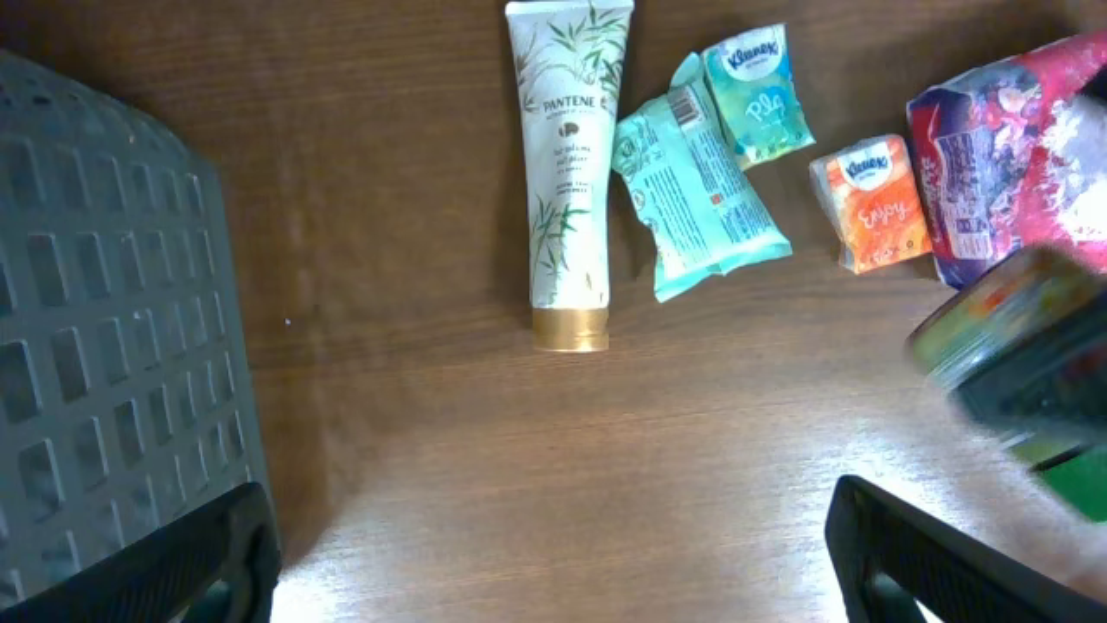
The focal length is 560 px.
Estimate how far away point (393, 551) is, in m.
0.403
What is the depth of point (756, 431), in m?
0.391
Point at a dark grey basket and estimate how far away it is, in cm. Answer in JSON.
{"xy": [128, 417], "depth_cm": 24.2}
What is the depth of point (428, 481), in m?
0.395
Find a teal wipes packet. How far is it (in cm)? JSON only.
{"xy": [701, 210], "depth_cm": 32.8}
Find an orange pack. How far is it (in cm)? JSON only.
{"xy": [862, 179], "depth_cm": 33.7}
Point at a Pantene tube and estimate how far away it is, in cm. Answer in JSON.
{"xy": [566, 33], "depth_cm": 32.9}
